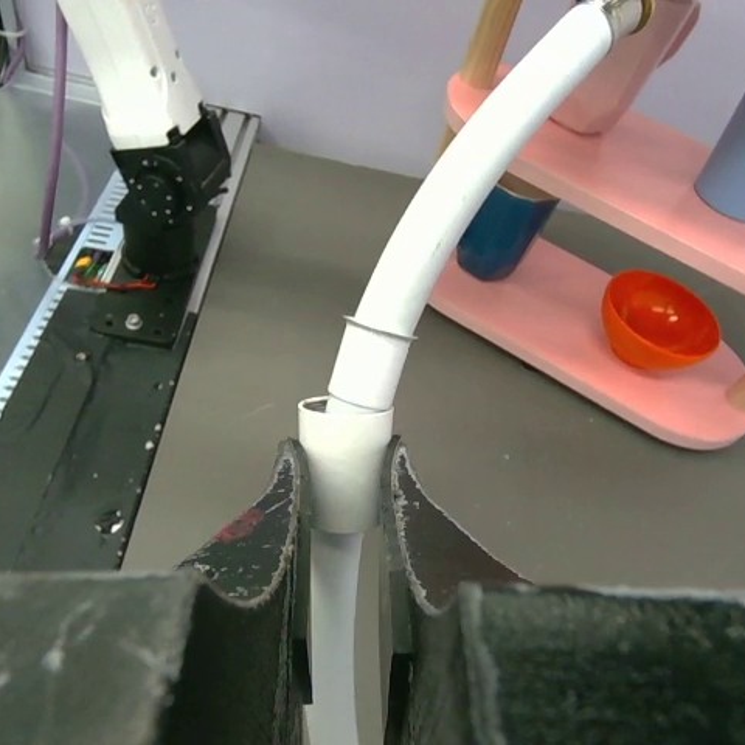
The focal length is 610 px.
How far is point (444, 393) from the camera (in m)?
0.560
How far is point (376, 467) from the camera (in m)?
0.148
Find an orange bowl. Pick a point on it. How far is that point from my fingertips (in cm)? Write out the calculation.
Where the fingertips would meet: pixel (355, 460), depth ≈ 14.9 cm
Orange bowl: pixel (658, 325), depth ≈ 59.4 cm
Ahead = object depth − fingertip depth = 59.4 − 14.9 = 44.5 cm
Right of the fingertips ≈ 28.6 cm
Down from the fingertips ≈ -7.1 cm
Distance = √(ahead² + right² + down²) = √(44.5² + 28.6² + (-7.1)²) = 53.4 cm
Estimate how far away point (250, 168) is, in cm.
71.9
